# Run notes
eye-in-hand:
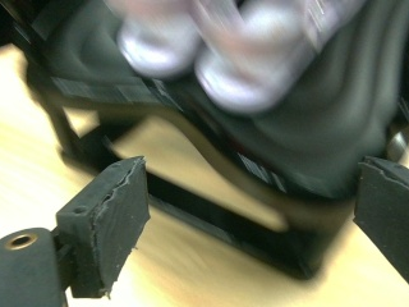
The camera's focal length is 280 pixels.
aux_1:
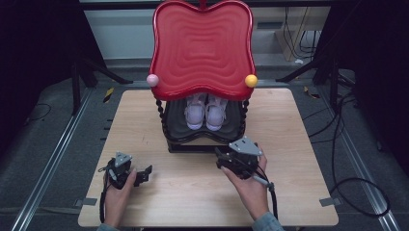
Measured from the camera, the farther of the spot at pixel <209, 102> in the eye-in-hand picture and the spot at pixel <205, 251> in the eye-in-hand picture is the spot at pixel <205, 251> in the eye-in-hand picture.
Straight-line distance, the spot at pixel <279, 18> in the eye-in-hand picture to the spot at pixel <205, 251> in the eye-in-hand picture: 178 mm.
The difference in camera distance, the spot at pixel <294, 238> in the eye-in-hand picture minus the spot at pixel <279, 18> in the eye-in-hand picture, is 48 mm.
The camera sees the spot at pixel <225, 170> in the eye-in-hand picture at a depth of 165 mm.
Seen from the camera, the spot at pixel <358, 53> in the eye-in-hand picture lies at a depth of 173 mm.
